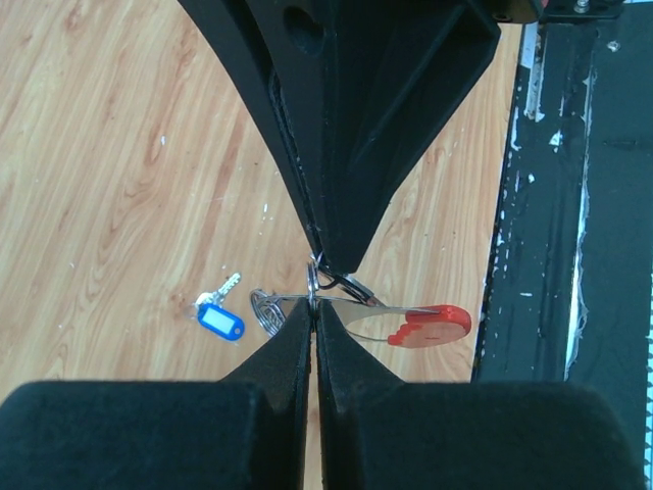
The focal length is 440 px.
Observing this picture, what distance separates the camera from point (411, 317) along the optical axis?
6.52 inches

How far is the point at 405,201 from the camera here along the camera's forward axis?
0.408 meters

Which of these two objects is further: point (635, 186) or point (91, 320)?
point (91, 320)

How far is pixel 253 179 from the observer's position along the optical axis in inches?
17.55

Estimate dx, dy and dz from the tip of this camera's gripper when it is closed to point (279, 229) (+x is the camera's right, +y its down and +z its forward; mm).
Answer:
(-42, -35, 274)

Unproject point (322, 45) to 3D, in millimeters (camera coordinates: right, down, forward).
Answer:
(-1, -36, 80)

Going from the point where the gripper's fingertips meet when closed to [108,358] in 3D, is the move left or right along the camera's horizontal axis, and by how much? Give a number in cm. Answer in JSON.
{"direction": "left", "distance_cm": 20.6}

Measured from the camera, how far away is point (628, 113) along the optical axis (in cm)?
39.0

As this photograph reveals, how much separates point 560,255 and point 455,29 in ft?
0.991

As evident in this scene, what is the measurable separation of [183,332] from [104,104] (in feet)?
0.982

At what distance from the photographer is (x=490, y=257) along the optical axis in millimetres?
379

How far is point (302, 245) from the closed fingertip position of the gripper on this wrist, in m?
0.266

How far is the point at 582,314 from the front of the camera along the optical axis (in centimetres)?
34.8

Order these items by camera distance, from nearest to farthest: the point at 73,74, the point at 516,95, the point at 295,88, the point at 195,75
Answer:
the point at 295,88, the point at 516,95, the point at 195,75, the point at 73,74

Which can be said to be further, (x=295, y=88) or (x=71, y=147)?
(x=71, y=147)

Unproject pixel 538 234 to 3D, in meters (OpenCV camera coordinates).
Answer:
(0.179, -0.009, 0.375)

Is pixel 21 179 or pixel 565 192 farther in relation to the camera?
pixel 21 179

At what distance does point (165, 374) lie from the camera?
15.81 inches

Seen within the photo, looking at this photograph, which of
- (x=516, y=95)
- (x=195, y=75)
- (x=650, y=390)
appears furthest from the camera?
(x=195, y=75)

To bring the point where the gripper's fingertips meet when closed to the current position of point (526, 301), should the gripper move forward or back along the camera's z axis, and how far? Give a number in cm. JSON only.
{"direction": "forward", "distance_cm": 21.2}

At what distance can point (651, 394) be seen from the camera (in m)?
0.324

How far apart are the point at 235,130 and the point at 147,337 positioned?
0.229m

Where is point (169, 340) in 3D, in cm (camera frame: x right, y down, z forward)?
(-14.8, 9.0, 41.1)

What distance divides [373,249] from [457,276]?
2.98 inches

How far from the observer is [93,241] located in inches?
18.14

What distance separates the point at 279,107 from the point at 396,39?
0.033 metres
